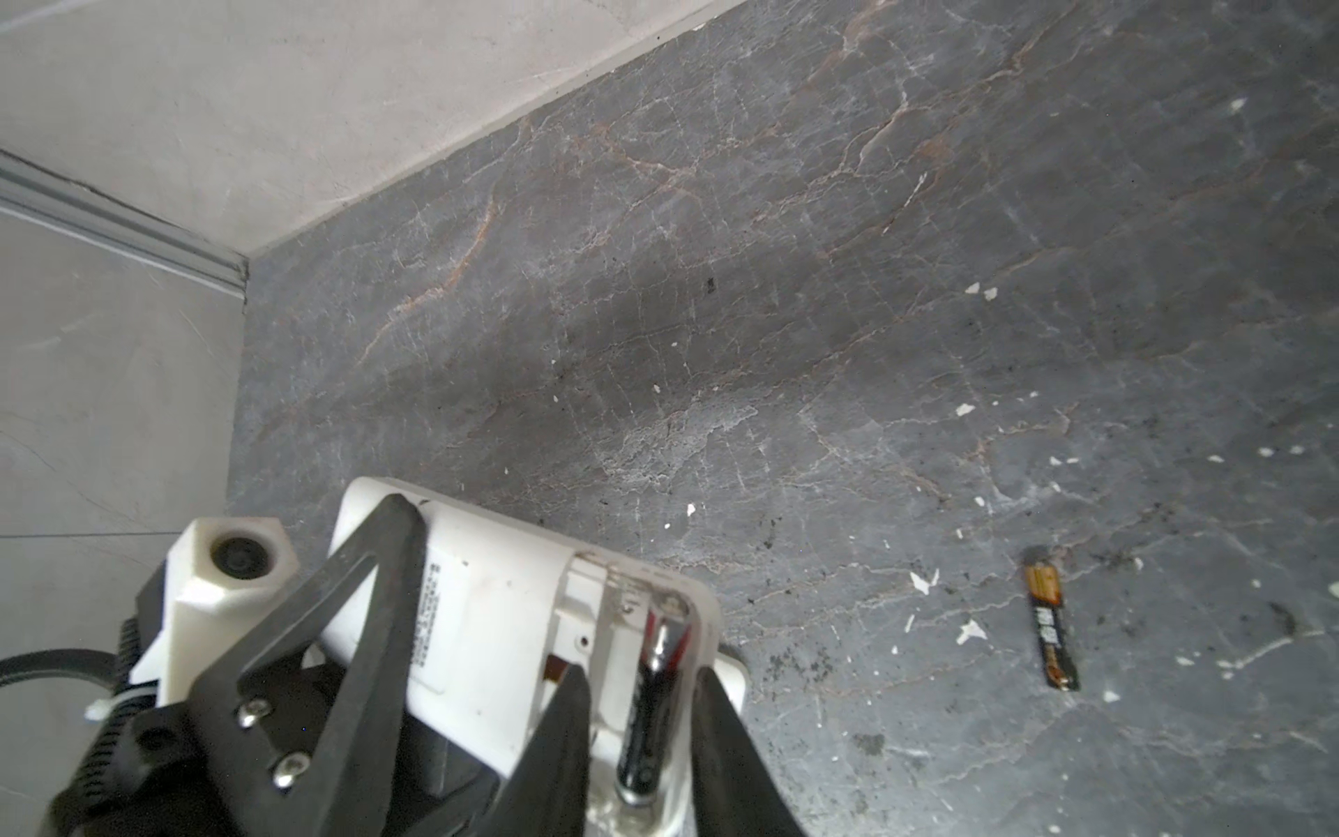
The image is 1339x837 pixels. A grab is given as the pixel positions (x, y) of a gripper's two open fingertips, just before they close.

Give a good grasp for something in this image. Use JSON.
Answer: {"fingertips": [[999, 620], [1100, 626]]}

